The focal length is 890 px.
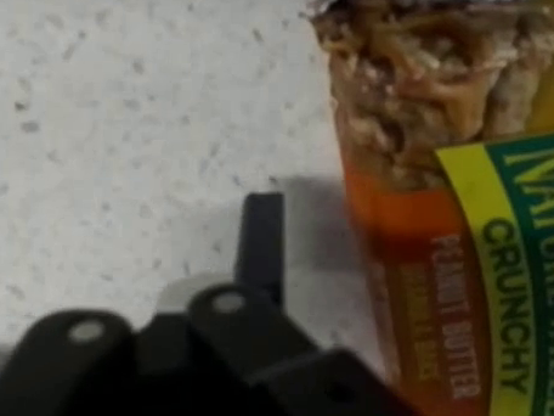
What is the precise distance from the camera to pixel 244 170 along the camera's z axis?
173 mm

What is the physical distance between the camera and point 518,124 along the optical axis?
0.141m

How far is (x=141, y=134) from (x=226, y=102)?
18 millimetres

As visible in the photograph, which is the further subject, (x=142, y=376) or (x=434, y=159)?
(x=434, y=159)

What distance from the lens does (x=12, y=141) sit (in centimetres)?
17.1

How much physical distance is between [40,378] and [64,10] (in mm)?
76

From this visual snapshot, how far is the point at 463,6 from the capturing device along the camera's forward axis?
5.36 inches

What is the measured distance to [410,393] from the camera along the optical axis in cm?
16.6

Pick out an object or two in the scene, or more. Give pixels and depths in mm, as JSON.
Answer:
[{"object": "Nature Valley bar", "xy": [482, 181], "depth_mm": 145}]

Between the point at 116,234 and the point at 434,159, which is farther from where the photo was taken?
the point at 116,234

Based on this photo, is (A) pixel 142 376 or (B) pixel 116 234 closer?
(A) pixel 142 376

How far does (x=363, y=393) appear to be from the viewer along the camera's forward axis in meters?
0.094

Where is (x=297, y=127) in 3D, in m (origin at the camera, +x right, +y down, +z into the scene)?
(0.004, -0.016, 0.168)

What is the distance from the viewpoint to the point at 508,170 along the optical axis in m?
0.144

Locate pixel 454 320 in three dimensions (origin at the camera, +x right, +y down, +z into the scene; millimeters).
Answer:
(32, 20, 159)

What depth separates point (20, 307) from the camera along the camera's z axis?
18.8 centimetres

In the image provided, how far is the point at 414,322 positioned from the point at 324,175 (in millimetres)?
34

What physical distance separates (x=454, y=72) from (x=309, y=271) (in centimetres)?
6.0
